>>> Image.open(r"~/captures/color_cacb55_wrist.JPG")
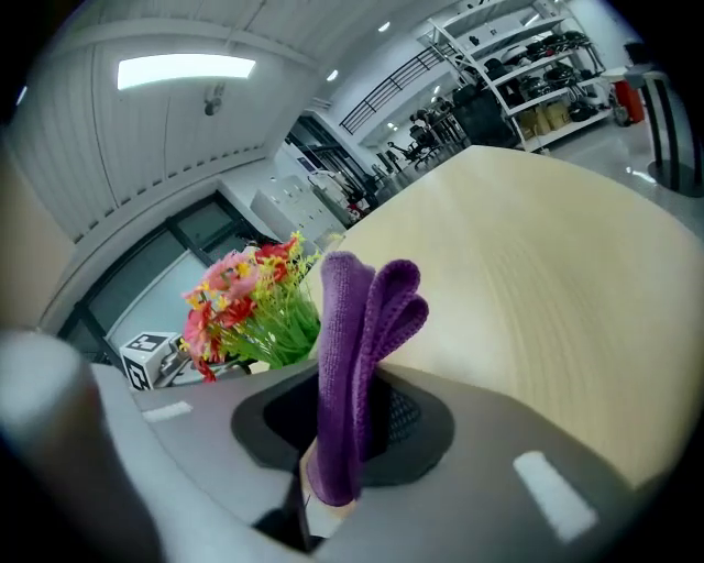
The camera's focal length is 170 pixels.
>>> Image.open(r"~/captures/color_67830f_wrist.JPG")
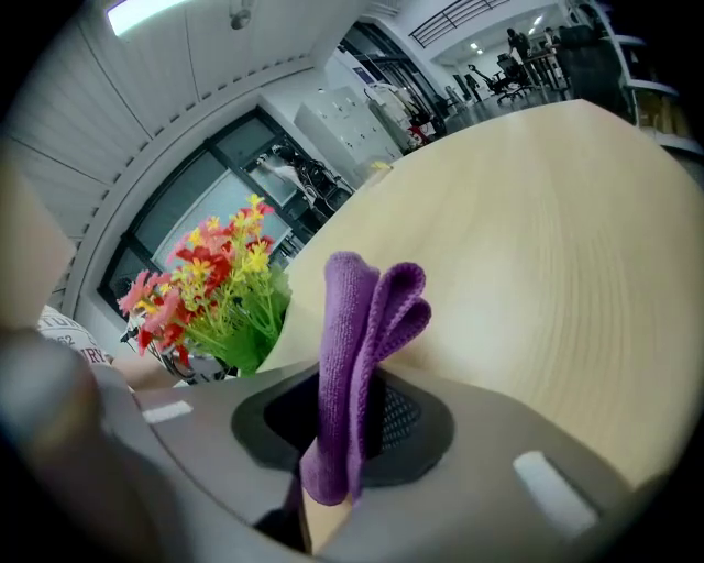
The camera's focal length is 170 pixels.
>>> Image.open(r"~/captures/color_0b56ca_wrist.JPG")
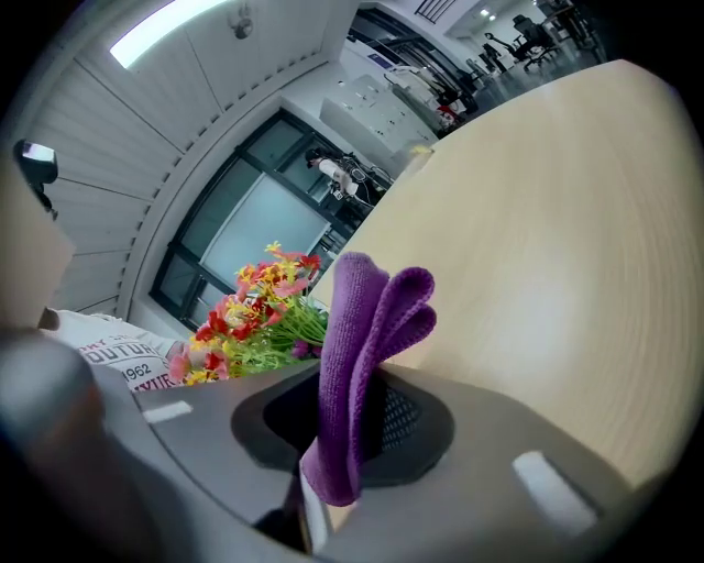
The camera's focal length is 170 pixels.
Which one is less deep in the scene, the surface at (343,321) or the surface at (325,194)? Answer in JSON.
{"answer": "surface at (343,321)"}
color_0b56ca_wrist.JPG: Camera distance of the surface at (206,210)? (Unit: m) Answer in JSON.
{"answer_m": 2.0}
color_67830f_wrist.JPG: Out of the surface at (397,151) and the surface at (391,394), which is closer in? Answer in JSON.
{"answer": "surface at (391,394)"}
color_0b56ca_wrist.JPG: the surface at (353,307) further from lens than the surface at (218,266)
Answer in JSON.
{"answer": false}
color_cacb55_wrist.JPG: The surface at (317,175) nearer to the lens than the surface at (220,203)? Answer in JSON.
{"answer": false}
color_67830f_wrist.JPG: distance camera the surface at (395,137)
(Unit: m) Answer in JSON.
{"answer_m": 2.2}
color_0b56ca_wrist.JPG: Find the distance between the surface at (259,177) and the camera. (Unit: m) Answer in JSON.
{"answer_m": 2.0}
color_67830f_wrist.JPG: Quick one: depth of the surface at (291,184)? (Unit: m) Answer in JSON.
{"answer_m": 2.2}
